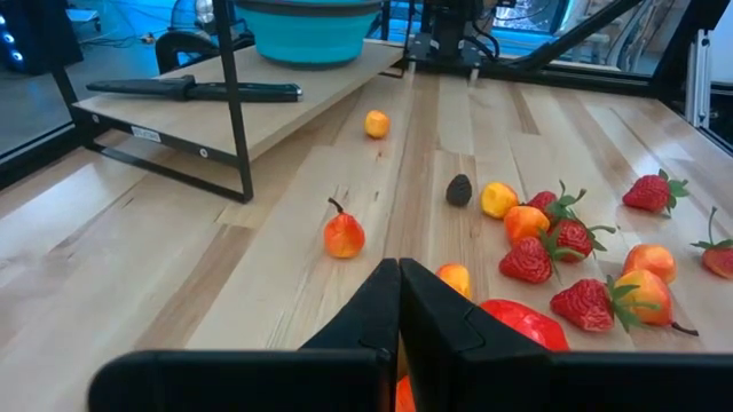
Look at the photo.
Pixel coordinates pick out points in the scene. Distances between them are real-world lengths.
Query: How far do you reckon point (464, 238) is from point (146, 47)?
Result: Roughly 395.9 cm.
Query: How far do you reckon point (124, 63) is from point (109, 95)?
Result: Roughly 326.2 cm.
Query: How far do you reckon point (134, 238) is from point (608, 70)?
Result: Roughly 76.8 cm.
